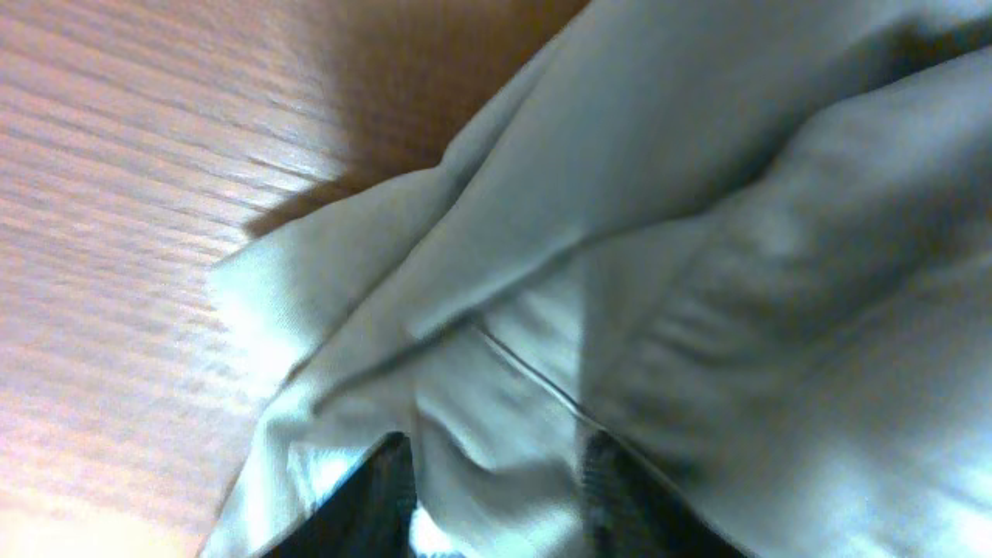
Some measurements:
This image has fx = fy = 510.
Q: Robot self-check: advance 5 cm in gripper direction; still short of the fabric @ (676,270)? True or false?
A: false
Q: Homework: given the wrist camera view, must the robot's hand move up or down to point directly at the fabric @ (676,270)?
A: up
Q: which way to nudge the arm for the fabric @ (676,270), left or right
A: right
